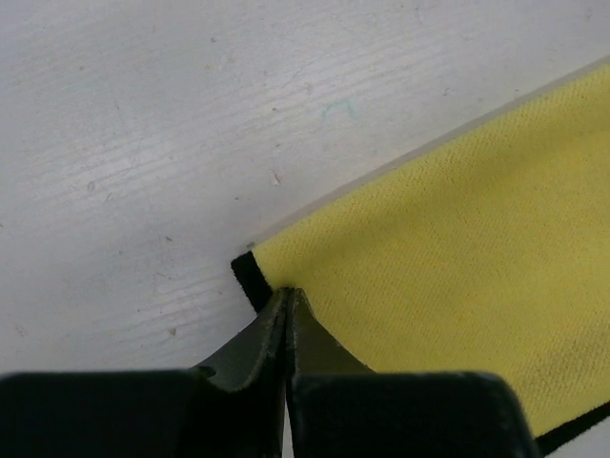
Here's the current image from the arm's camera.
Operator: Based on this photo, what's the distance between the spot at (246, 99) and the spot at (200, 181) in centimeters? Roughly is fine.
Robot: 4
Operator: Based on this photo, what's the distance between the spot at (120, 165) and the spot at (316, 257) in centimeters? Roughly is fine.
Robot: 8
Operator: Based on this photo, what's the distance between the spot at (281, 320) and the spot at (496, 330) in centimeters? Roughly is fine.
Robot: 9
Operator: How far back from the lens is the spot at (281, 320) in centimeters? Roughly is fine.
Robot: 11
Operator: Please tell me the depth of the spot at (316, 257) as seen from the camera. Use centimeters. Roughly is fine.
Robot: 14
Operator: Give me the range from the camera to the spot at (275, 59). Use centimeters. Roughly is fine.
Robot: 14
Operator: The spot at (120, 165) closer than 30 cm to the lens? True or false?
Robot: true
